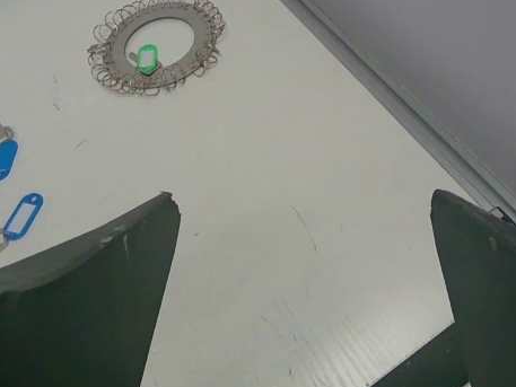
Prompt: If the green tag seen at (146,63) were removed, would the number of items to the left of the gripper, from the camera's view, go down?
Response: Yes

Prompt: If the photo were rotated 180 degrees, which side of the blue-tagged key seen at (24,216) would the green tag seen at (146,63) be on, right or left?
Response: Left

